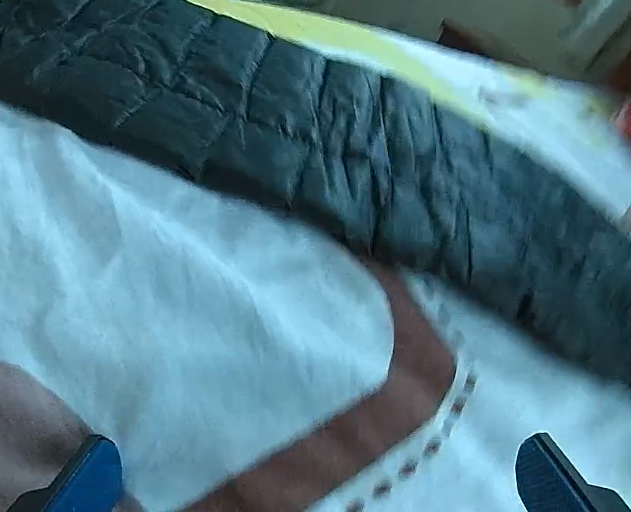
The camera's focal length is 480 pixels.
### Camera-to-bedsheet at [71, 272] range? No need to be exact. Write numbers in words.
Thirteen centimetres

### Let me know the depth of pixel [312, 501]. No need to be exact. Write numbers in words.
Eleven centimetres

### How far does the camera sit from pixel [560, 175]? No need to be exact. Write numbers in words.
Thirty-three centimetres

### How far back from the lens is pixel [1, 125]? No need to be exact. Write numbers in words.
Fifteen centimetres

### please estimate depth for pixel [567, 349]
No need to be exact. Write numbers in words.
Nineteen centimetres

